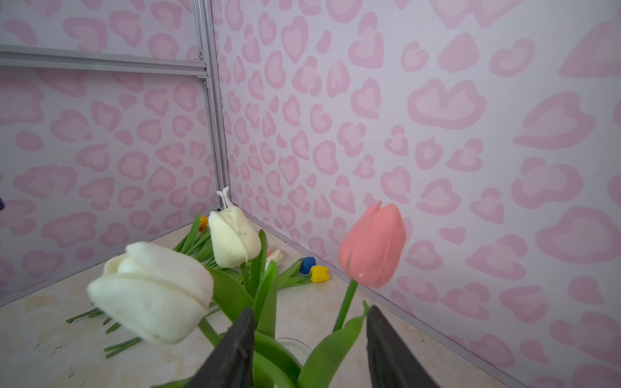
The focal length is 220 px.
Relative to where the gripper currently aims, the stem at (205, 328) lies 5.7 centimeters to the left and 3.0 centimeters down.
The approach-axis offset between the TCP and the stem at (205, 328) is 1.6 centimeters.
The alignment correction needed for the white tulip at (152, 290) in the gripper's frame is 6.1 centimeters to the left and 1.8 centimeters up.
